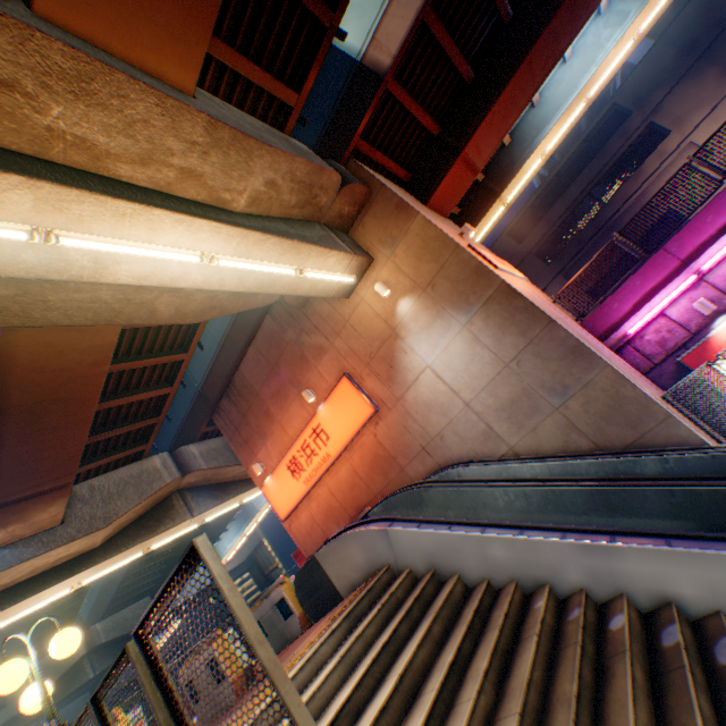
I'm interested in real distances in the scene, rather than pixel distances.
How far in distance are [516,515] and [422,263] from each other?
663 centimetres

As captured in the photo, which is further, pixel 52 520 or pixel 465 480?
pixel 52 520

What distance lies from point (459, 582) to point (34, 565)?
14064 millimetres

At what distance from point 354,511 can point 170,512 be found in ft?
29.9

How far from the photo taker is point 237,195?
281 inches

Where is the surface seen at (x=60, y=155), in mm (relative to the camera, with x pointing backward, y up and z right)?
(-4953, 2825, -4125)

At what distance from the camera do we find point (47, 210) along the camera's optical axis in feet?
15.6

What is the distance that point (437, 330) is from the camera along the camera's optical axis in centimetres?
1009

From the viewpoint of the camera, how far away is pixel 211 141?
20.0ft

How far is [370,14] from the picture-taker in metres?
10.2

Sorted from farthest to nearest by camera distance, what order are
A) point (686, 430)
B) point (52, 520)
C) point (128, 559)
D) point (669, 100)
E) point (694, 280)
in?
point (669, 100) > point (128, 559) > point (52, 520) > point (694, 280) > point (686, 430)

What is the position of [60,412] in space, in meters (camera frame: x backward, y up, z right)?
(-9.16, -1.24, -7.63)

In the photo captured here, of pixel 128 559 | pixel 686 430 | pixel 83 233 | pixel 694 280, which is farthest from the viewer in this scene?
pixel 128 559

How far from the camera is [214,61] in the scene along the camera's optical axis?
740cm

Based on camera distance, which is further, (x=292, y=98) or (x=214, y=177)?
(x=292, y=98)

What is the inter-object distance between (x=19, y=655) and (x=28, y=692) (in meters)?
22.8

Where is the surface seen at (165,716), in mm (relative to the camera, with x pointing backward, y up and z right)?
(-2189, -2131, -1194)

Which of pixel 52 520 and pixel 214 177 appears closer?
pixel 214 177

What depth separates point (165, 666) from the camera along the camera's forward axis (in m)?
2.16

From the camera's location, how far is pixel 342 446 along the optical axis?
12.2m

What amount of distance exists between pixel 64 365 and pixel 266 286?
4900mm

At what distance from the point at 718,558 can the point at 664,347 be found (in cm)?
877

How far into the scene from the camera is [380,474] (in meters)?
11.7
